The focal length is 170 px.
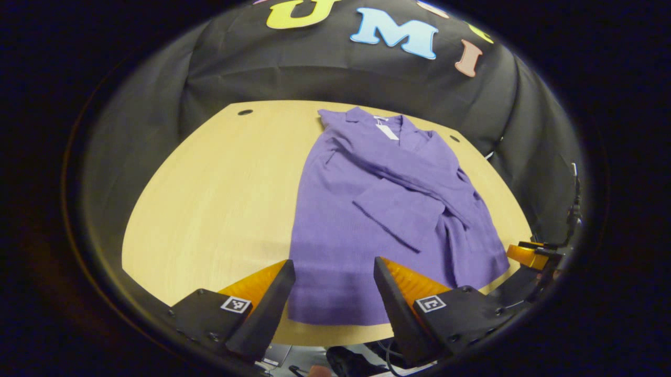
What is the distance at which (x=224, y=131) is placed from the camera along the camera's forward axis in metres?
0.408

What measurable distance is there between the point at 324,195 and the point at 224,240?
0.181 metres

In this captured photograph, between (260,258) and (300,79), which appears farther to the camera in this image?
(300,79)

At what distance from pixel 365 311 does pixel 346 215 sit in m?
0.161

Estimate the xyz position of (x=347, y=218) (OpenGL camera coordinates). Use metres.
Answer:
(0.020, -0.045, -0.252)

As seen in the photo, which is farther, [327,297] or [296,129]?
[296,129]

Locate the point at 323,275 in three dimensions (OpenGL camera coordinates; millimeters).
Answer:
(-14, -117, -187)

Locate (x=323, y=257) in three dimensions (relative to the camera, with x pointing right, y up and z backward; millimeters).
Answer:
(-15, -96, -205)

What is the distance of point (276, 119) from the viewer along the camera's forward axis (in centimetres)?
48.3

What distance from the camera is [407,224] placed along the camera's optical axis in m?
0.248

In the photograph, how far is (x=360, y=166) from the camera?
1.127ft

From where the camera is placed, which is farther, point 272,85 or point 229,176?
point 272,85

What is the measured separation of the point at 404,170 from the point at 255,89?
2.573 feet

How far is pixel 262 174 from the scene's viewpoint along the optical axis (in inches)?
11.98

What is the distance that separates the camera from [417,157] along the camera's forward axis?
1.215ft

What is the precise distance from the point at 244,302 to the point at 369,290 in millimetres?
164

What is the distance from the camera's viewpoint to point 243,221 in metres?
0.230

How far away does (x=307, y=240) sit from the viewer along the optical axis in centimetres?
22.0

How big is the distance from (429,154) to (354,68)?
538 millimetres

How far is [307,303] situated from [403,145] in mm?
480

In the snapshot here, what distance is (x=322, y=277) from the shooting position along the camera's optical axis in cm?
18.4

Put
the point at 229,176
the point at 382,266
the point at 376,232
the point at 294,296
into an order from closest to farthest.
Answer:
the point at 382,266 < the point at 294,296 < the point at 376,232 < the point at 229,176

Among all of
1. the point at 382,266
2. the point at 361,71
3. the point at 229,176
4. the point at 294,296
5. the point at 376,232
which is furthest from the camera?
the point at 361,71
